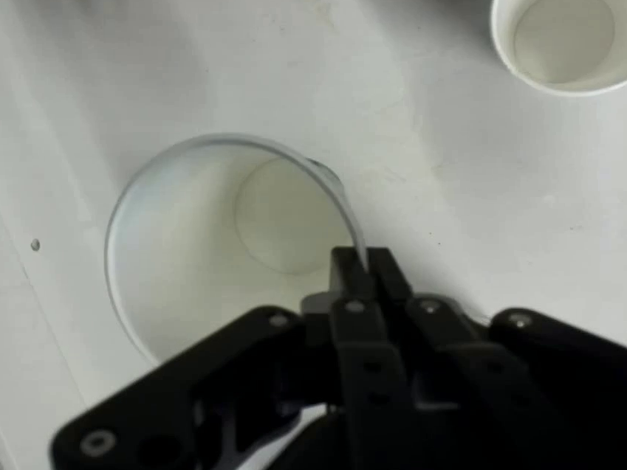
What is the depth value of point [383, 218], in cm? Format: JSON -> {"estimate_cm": 45.0}
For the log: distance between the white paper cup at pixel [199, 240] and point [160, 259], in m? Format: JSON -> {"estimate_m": 0.024}
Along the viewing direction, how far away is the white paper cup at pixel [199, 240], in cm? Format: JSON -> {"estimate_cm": 23.1}
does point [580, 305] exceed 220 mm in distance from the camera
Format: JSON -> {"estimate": true}
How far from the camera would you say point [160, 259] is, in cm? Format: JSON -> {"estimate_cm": 21.1}
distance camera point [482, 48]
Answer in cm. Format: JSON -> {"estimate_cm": 40.6}
